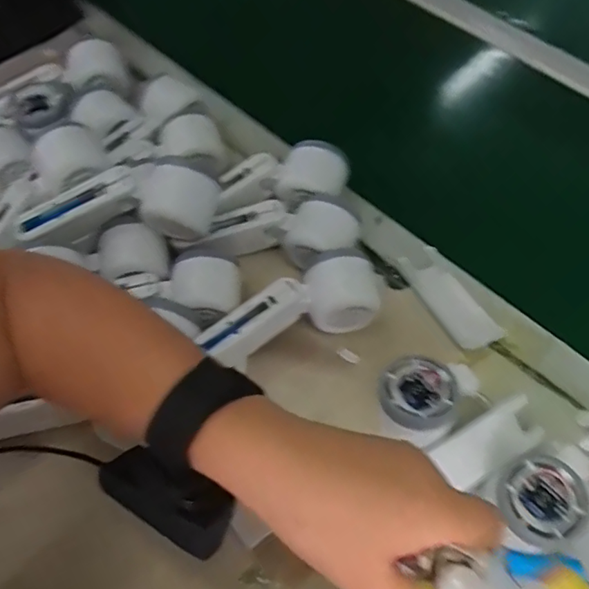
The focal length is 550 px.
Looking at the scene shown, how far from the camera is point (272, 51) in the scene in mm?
868

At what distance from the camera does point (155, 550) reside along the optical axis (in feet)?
1.291

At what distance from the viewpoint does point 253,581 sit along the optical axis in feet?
1.245

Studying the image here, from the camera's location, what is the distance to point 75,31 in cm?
61.8

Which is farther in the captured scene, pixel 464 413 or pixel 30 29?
pixel 30 29

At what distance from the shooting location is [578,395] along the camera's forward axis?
441 mm

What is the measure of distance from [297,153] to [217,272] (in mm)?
137

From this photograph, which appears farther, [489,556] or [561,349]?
[561,349]

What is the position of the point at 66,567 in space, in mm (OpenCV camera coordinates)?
(-158, 190, 383)

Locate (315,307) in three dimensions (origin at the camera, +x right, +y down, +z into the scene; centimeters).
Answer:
(1.7, 1.1, 44.5)

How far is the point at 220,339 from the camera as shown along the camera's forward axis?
419mm

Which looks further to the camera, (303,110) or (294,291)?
(303,110)

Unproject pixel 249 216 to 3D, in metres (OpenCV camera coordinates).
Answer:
(-0.040, -0.068, 0.482)

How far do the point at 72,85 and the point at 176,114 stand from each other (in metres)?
0.120

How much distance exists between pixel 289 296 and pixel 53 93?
0.310 metres

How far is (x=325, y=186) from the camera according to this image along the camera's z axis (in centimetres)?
50.0

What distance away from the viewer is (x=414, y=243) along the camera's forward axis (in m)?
0.511

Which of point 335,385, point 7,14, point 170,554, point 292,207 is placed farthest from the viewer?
point 7,14

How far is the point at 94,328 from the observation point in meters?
0.278

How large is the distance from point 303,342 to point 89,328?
0.220m

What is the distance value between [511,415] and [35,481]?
35.7cm

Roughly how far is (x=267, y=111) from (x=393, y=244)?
563 millimetres

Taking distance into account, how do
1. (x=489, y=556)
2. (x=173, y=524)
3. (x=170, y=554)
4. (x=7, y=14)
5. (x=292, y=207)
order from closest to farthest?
(x=489, y=556)
(x=173, y=524)
(x=170, y=554)
(x=292, y=207)
(x=7, y=14)
